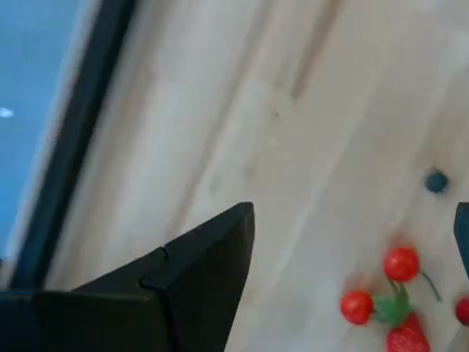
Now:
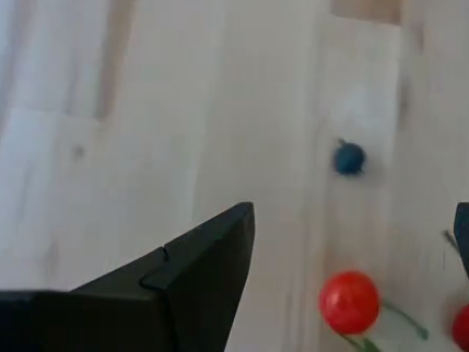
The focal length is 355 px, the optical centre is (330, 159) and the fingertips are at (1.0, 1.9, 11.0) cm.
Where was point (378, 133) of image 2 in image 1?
[465, 171]
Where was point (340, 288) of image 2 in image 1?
[398, 256]
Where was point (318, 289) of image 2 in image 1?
[385, 251]
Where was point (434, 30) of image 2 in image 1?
out of view
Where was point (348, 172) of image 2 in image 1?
[433, 190]
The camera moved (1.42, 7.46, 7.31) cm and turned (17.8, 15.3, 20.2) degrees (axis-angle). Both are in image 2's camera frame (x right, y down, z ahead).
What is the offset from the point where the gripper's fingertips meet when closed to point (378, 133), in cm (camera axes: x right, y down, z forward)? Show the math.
In image 1: (465, 171)
Lens distortion: small
With the camera's turn undone = (465, 171) rotated by (-17.8, -15.3, -20.2) degrees = (384, 249)
Disparity in y = 249 − 133 = 116 px
Pixels from centre = 249 − 159 = 90 px
Depth = (focal length × move down − pixels from centre × move ahead) ÷ disparity = (355 × 7.46 − 90 × 7.31) ÷ 116 = (2648.3 − 657.9) ÷ 116 = 1990.4 ÷ 116 = 17.2 cm
Right of the camera = (x − centre x) × depth ÷ focal length = (378 − 330) × 17.2 ÷ 355 = 2.3 cm
Down from the camera = (y − centre y) × depth ÷ focal length = (133 − 159) × 17.2 ÷ 355 = -1.3 cm
Offset = (right, down, depth) − fingertips = (2.3, -1.3, 17.2) − (1.0, 1.9, 11.0) = (1.3, -3.2, 6.2) cm
Between the fingers? no
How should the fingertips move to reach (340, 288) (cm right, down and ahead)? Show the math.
In image 1: (398, 256)
Lens distortion: small
With the camera's turn undone = (398, 256) rotated by (-17.8, -15.3, -20.2) degrees = (359, 366)
Disparity in y = 366 − 288 = 78 px
Pixels from centre = 366 − 159 = 207 px
Depth = (focal length × move down − pixels from centre × move ahead) ÷ disparity = (355 × 7.46 − 207 × 7.31) ÷ 78 = (2648.3 − 1513.17) ÷ 78 = 1135.13 ÷ 78 = 14.6 cm
Right of the camera = (x − centre x) × depth ÷ focal length = (340 − 330) × 14.6 ÷ 355 = 0.4 cm
Down from the camera = (y − centre y) × depth ÷ focal length = (288 − 159) × 14.6 ÷ 355 = 5.3 cm
Offset = (right, down, depth) − fingertips = (0.4, 5.3, 14.6) − (1.0, 1.9, 11.0) = (-0.6, 3.4, 3.6) cm
Between the fingers? no
